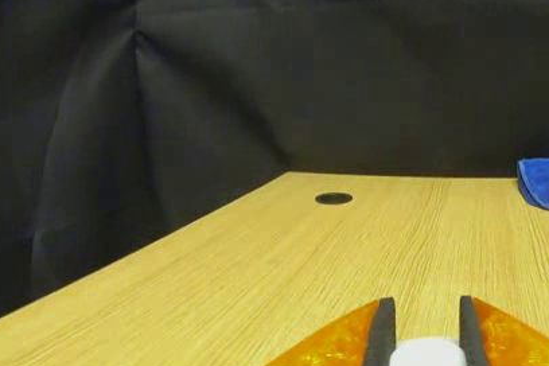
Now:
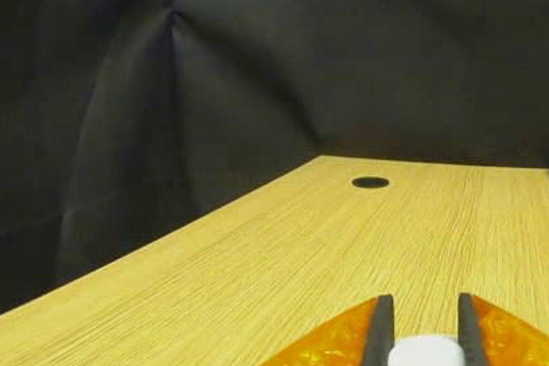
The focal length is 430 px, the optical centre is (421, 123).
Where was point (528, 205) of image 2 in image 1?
[490, 217]
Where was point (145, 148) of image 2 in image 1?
[113, 169]
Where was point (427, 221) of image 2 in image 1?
[384, 236]
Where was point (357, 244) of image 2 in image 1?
[312, 262]
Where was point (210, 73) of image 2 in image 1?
[174, 92]
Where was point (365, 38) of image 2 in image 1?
[324, 52]
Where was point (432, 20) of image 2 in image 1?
[390, 32]
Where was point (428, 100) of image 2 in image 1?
[390, 112]
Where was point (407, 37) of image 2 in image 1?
[365, 49]
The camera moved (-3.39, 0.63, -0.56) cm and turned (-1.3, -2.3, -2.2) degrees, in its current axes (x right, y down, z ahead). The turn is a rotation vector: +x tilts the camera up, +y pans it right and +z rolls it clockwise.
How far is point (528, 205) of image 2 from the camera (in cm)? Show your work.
In image 1: (490, 217)
Lens distortion: too large to triangulate
Depth: about 54.4 cm
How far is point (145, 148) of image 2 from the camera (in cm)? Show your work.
In image 1: (113, 169)
Lens distortion: too large to triangulate
Depth: about 59.5 cm
